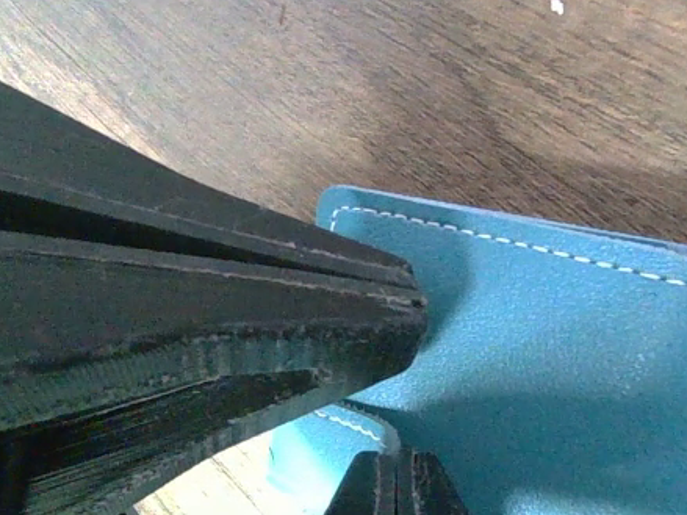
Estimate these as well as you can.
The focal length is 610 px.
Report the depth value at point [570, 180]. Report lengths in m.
0.095
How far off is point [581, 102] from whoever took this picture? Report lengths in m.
0.093
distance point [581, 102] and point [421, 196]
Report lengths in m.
0.032
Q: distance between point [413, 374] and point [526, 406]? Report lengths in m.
0.018
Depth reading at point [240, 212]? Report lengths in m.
0.077
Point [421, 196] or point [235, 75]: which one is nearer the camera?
point [421, 196]
